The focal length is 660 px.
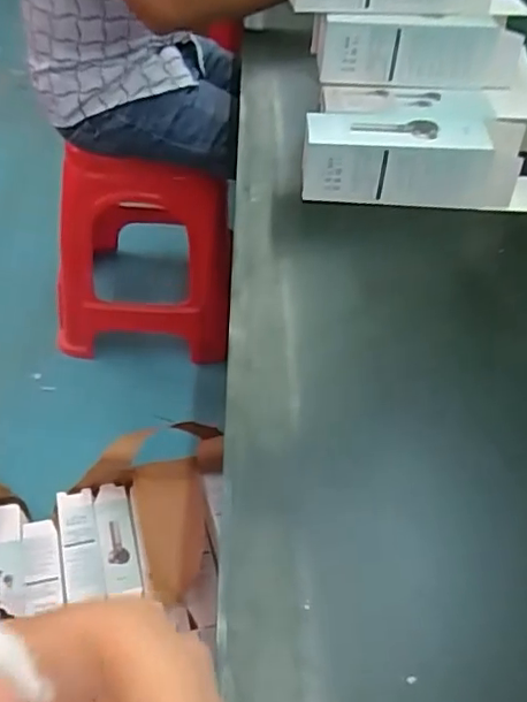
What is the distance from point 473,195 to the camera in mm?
607

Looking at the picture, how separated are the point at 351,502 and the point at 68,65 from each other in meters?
0.941

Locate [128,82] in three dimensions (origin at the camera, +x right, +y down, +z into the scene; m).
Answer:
(-0.219, -0.435, 1.048)

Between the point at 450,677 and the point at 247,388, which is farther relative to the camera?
the point at 247,388

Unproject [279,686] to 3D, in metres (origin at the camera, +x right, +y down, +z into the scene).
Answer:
(0.007, 0.158, 0.314)

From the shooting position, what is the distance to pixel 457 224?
1.994ft

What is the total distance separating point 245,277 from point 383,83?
0.881ft

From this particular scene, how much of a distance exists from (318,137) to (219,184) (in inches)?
23.20

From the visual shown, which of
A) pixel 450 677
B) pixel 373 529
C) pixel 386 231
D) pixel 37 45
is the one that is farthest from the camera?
pixel 37 45

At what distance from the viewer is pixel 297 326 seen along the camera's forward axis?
49.3cm

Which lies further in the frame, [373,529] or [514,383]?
[514,383]

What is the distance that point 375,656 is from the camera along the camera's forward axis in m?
0.329

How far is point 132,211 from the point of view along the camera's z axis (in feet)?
5.464

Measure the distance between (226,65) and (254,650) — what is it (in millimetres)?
1219

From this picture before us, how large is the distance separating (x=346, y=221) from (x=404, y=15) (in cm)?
21.1

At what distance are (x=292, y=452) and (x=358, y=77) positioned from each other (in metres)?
0.413

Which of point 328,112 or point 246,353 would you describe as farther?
point 328,112

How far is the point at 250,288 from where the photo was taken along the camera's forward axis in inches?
20.67

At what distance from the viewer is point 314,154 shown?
580mm

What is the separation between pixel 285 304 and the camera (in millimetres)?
511

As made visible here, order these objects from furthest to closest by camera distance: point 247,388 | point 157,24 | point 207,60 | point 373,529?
point 207,60 > point 157,24 > point 247,388 > point 373,529

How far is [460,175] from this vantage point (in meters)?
0.598

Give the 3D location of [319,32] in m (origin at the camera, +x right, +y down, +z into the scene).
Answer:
(0.055, -0.317, 0.651)
